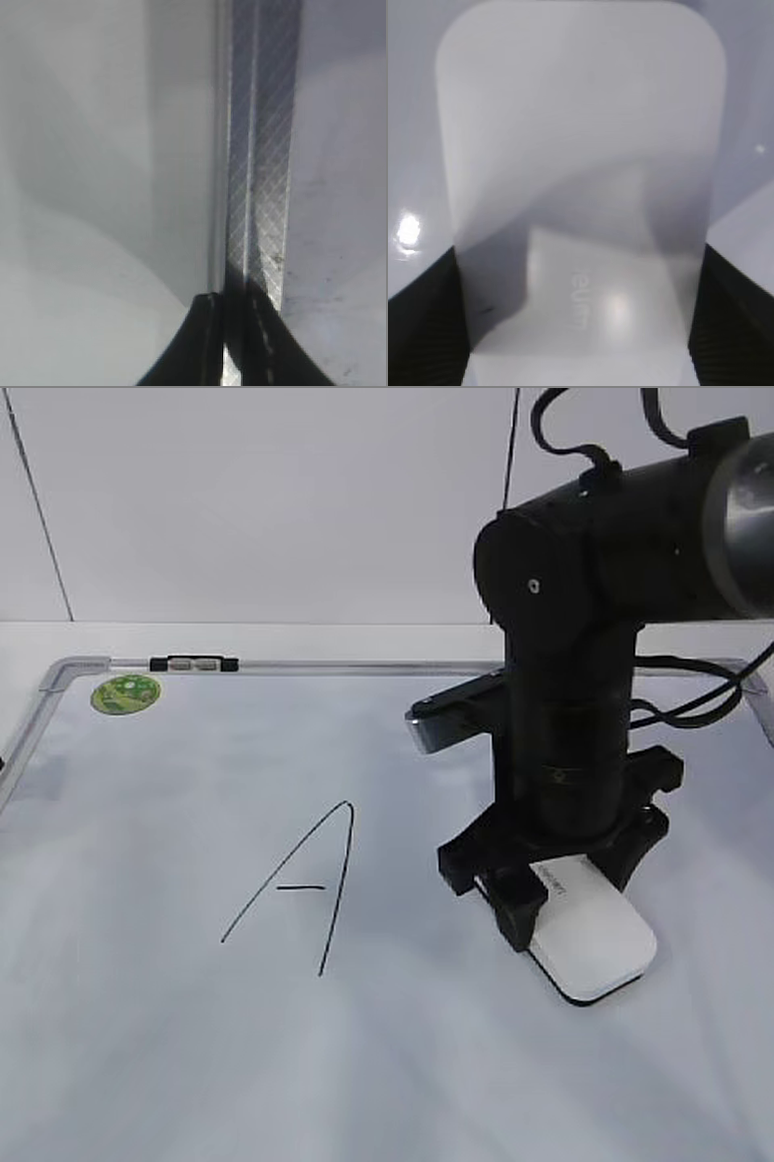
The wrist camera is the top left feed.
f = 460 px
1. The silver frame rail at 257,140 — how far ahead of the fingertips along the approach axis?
11 mm
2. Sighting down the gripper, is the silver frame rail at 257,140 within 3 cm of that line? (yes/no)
No
